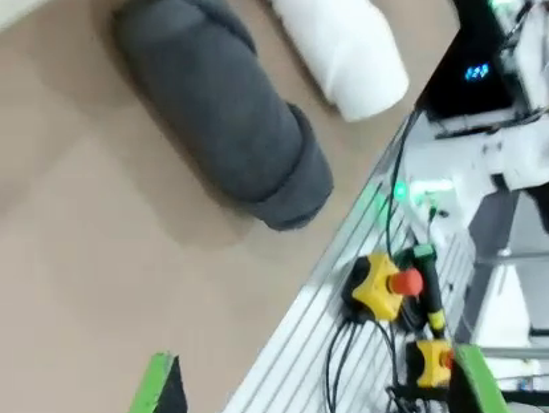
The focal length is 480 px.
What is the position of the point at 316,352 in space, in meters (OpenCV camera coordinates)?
(0.056, 0.199, 0.635)

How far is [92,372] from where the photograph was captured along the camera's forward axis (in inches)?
10.87

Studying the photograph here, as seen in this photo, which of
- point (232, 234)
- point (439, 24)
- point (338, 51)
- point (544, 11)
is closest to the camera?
point (232, 234)

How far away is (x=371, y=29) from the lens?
42.2 centimetres

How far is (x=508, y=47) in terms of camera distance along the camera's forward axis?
164.7cm

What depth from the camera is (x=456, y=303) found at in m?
0.99

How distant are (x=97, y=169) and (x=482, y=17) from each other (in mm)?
1692

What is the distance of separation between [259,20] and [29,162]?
0.26 metres

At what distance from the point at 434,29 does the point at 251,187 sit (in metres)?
0.57

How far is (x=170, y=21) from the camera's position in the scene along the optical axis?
0.28 meters

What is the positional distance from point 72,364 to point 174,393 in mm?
176

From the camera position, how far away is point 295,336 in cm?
60.7

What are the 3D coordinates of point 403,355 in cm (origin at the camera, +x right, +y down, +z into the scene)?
(22.5, 26.0, 79.4)

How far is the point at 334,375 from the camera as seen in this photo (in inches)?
25.90

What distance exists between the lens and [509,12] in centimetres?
158.8

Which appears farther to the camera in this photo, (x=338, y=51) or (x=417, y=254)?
(x=417, y=254)

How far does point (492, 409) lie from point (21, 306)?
0.25m

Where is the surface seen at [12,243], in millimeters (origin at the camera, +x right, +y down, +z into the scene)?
(-154, 20, 253)

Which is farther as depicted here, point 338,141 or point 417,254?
point 417,254

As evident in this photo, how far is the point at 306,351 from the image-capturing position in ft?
2.04

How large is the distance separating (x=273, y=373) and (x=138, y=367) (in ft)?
1.00

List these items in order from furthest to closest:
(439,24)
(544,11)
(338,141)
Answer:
(544,11) > (439,24) > (338,141)

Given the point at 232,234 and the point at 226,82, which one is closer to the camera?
the point at 226,82
